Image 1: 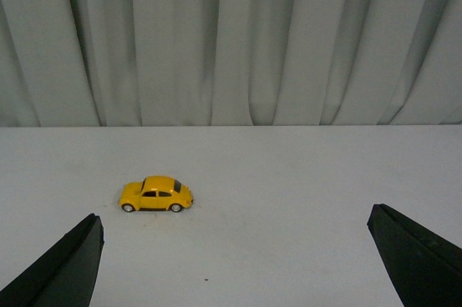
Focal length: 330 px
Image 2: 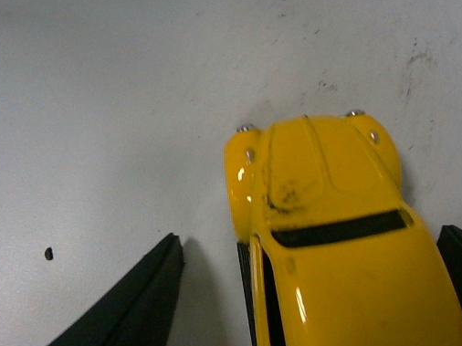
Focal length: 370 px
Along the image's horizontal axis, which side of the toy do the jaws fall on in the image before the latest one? right
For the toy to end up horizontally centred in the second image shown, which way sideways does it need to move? left
